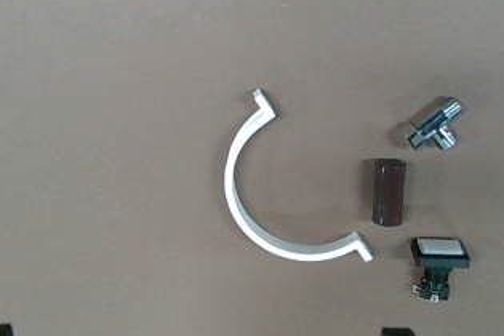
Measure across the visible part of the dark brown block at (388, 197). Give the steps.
Real span ≈ 6.5 cm
Opposite edges: (387, 226), (390, 159)
Span in pixels = √((390 − 387)² + (226 − 159)²) = 67 px
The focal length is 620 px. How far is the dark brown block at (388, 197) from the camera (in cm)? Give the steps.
Depth = focal length × real span ÷ span in pixels = 620 × 6.5 ÷ 67 = 60.1 cm
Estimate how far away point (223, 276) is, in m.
0.65
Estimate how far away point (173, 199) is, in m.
0.63
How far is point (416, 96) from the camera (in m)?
0.59
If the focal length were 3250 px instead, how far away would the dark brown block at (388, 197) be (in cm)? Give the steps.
Depth = focal length × real span ÷ span in pixels = 3250 × 6.5 ÷ 67 = 315.3 cm
